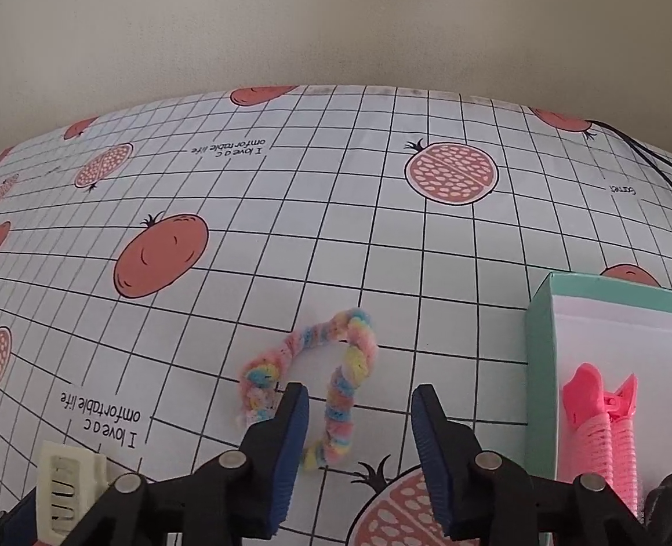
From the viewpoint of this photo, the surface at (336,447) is 11.4 cm away.
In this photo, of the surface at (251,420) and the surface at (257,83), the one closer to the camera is the surface at (251,420).
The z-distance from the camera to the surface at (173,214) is 22.8 cm.
